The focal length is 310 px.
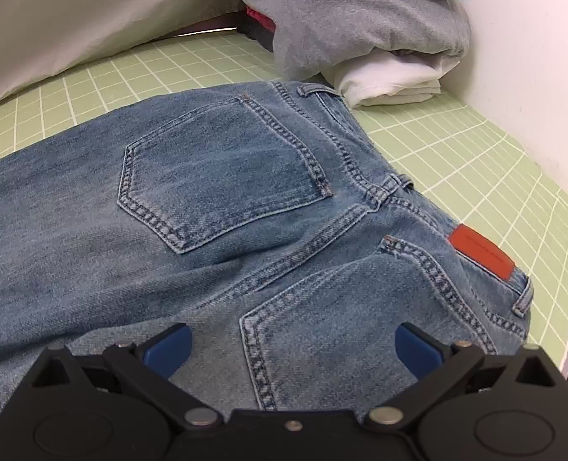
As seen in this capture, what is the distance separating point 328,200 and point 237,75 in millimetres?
237

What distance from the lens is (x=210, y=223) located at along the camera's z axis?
180mm

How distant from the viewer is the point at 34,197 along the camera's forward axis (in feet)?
0.608

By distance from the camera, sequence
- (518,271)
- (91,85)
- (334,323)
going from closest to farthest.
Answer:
(334,323), (518,271), (91,85)

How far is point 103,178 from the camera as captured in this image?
20.1 centimetres

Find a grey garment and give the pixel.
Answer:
[366, 26]

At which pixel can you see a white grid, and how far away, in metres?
[479, 157], 0.361 metres

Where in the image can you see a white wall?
(543, 60)

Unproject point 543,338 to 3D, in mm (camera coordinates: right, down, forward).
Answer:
(238, 96, 203)

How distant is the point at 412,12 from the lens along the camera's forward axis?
0.959 ft

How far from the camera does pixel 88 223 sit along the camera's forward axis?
0.580 feet

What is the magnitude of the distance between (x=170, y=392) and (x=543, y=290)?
34.2 centimetres

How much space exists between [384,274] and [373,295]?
0.014 meters

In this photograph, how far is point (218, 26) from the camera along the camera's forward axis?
0.457 metres

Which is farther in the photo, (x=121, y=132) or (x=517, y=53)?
(x=517, y=53)

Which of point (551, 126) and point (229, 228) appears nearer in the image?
point (229, 228)

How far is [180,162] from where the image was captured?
0.215 metres

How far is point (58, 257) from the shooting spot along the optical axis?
0.516 feet

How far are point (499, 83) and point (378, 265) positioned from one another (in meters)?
0.474

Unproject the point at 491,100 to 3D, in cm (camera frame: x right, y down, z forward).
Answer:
(36.1, -23.6, 43.1)
